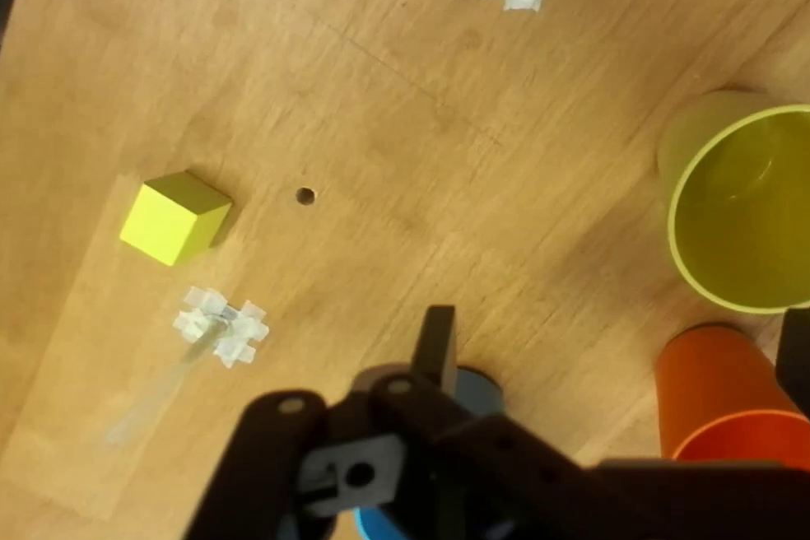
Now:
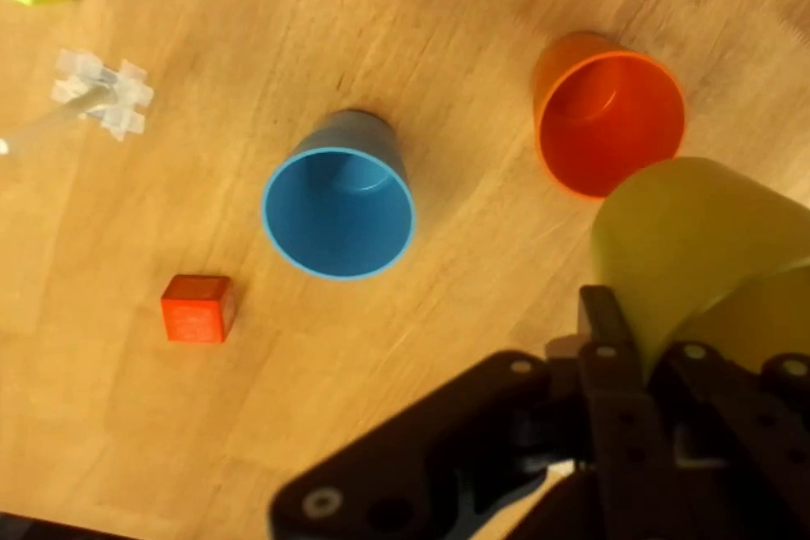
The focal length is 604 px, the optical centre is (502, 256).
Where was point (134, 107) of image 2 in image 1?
[248, 341]
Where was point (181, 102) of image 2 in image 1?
[293, 341]
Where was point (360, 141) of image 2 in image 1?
hidden
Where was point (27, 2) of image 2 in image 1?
[170, 261]
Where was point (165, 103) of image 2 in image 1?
[277, 340]
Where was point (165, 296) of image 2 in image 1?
hidden
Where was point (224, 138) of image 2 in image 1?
[328, 376]
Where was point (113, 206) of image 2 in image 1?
[209, 421]
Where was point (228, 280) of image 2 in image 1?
hidden
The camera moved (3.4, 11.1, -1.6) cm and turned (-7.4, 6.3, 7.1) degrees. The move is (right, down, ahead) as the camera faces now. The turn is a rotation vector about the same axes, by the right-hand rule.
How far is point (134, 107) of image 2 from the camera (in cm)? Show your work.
Same point in image 1: (248, 341)
Lens distortion: small
Without the rotation = (248, 341) rotated by (7.4, -6.3, -7.1) degrees = (178, 301)
Disparity in y = 301 - 107 = 194 px
Pixels from centre = 301 - 256 = 45 px
Depth = (focal length * move down - pixels from centre * move ahead) / disparity = (604 * 11.1 - 45 * (-1.6)) / 194 = (6704.4 - (-72)) / 194 = 6776.4 / 194 = 34.9 cm
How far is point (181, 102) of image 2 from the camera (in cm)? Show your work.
Same point in image 1: (293, 341)
Lens distortion: small
Without the rotation = (293, 341) rotated by (7.4, -6.3, -7.1) degrees = (227, 295)
Disparity in y = 295 - 102 = 193 px
Pixels from centre = 295 - 256 = 39 px
Depth = (focal length * move down - pixels from centre * move ahead) / disparity = (604 * 11.1 - 39 * (-1.6)) / 193 = (6704.4 - (-62.4)) / 193 = 6766.8 / 193 = 35.1 cm
